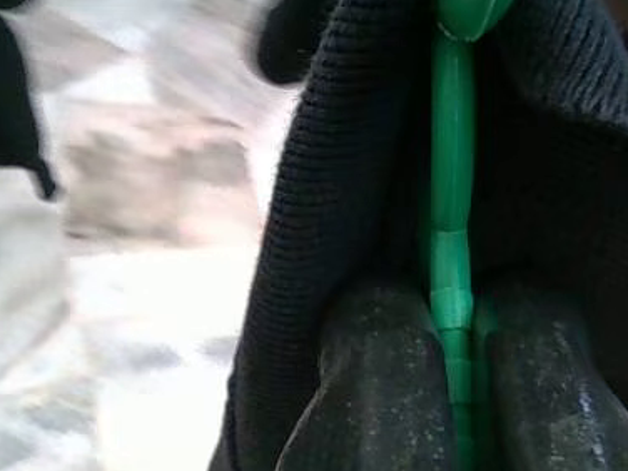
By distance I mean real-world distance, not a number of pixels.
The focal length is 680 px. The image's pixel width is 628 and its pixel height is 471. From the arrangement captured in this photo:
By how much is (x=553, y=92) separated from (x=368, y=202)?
0.027m

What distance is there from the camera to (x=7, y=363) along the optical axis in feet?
3.241

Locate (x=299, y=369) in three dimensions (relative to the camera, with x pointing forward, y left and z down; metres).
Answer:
(0.095, 0.002, 0.019)

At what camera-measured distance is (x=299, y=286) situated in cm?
9.0

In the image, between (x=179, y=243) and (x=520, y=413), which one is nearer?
(x=520, y=413)

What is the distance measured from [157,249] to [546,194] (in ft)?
3.475

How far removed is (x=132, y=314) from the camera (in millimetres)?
1034

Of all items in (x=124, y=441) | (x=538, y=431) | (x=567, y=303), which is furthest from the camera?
(x=124, y=441)

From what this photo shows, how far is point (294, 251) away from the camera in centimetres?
8.8

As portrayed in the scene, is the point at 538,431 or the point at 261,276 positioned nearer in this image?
the point at 538,431

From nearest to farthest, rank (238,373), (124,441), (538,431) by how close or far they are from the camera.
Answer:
(538,431) < (238,373) < (124,441)

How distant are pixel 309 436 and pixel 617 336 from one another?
0.160ft

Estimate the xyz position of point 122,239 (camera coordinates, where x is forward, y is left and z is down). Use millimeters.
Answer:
(1119, 299, 8)

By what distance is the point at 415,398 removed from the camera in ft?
0.206

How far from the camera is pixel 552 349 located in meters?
0.069

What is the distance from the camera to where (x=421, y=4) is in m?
0.076

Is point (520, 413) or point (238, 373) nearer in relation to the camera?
point (520, 413)

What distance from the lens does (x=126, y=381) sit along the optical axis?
3.177 ft

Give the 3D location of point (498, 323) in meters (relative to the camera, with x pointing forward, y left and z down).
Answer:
(0.077, -0.022, 0.010)

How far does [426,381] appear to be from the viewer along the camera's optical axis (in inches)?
2.59

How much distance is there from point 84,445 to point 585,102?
95.0 cm

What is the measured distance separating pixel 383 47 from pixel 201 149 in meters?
1.193

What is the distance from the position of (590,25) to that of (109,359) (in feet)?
3.245
